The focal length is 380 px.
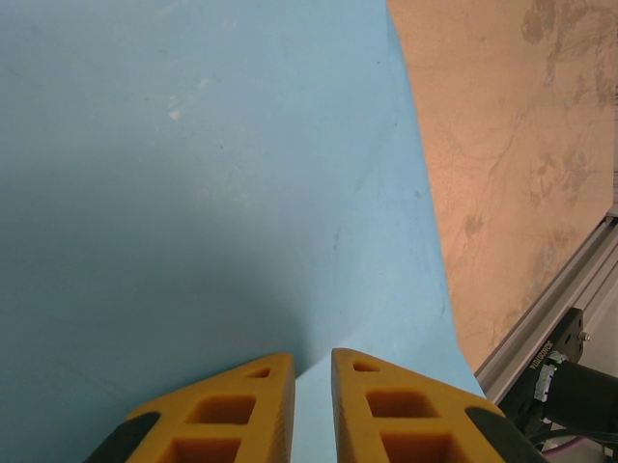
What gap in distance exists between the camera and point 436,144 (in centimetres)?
23.2

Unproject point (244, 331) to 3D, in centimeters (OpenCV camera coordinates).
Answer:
(-1.3, 2.1, 7.9)

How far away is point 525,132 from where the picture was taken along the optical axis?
0.993ft

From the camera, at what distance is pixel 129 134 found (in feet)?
0.193

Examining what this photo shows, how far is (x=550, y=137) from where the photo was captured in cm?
33.3

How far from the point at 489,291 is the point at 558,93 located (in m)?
0.192

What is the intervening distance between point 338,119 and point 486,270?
9.93 inches

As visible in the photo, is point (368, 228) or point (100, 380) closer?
point (100, 380)

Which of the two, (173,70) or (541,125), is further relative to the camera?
(541,125)

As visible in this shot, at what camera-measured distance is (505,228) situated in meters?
0.302

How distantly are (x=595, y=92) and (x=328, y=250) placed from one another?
17.40 inches

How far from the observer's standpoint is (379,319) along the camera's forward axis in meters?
0.104

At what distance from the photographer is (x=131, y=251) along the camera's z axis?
0.062 metres

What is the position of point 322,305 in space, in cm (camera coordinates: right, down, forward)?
(0.4, 1.8, 9.1)

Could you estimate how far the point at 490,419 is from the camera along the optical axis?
6.0 cm

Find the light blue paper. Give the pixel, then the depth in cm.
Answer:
(213, 175), 6.9 cm

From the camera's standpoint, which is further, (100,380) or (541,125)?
(541,125)

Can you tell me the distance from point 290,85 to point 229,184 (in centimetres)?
2.4
